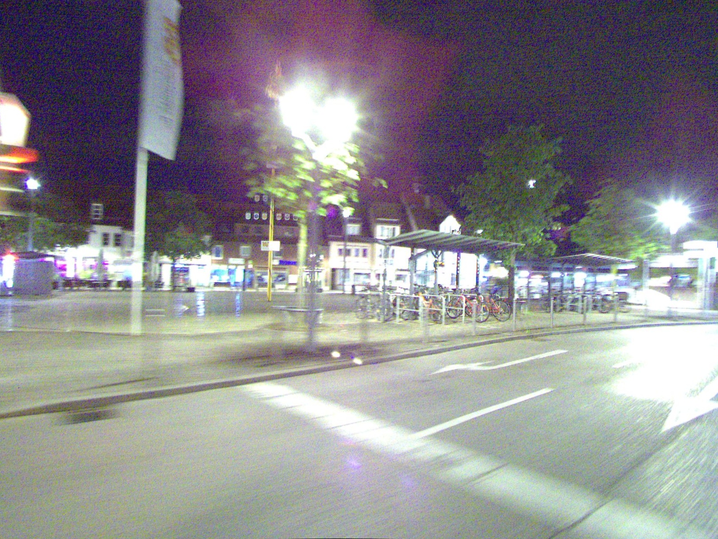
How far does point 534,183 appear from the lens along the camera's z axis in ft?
58.9

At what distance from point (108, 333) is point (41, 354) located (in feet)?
7.10

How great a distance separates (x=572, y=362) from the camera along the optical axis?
329 inches

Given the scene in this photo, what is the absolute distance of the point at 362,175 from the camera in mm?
11426

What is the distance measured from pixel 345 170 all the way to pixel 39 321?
9.19 metres

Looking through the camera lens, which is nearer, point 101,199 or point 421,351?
point 421,351

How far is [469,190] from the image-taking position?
1915 centimetres

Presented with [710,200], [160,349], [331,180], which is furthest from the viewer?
[710,200]

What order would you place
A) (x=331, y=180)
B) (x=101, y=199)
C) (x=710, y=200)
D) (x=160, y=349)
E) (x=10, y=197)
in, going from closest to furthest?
1. (x=10, y=197)
2. (x=160, y=349)
3. (x=331, y=180)
4. (x=710, y=200)
5. (x=101, y=199)

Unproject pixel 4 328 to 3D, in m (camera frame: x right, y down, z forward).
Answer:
(-8.25, 1.32, 9.97)

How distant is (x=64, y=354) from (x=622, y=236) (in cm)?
2638

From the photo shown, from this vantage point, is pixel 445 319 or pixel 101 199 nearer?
pixel 445 319

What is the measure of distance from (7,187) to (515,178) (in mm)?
15736

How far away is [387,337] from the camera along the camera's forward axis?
32.8ft

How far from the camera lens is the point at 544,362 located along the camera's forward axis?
8.32 m

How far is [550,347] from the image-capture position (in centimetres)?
995

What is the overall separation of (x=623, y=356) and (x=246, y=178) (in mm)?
9366

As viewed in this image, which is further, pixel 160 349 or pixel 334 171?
pixel 334 171

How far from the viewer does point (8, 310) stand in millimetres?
14710

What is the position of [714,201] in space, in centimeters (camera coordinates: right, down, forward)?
(2721, -500, 3492)

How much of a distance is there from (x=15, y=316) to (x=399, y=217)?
5441 centimetres

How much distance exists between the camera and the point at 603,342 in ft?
36.0

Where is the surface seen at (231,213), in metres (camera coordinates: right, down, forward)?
(-16.61, -7.05, 57.01)
